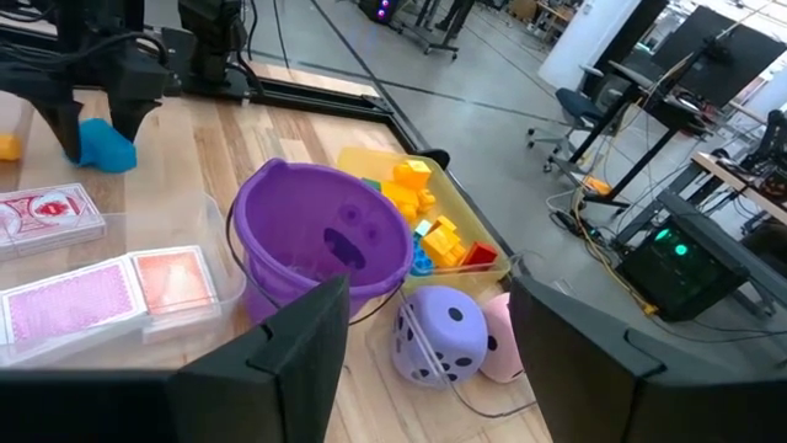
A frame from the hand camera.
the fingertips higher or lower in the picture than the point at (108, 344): Higher.
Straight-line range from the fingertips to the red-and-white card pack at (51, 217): 433 mm.
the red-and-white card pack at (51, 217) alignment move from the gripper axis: 338 mm to the left / 72 mm down.
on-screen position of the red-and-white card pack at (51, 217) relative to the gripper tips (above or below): Above.
